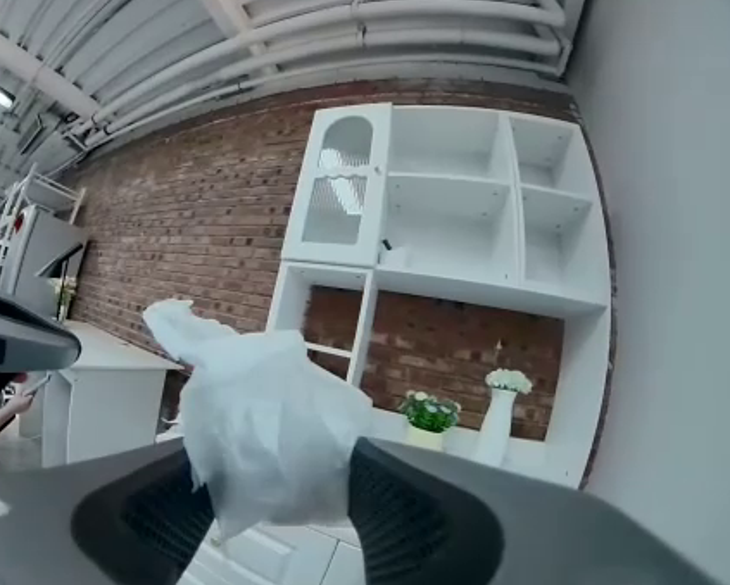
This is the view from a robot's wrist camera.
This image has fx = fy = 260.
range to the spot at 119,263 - 131 cm
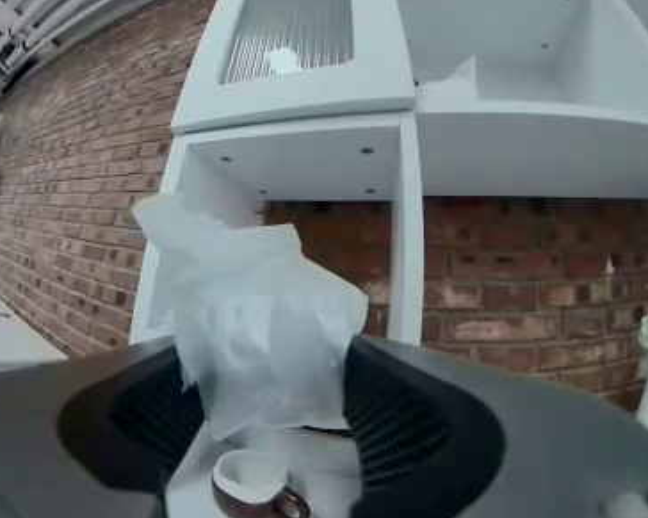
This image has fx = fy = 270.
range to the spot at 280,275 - 9 cm
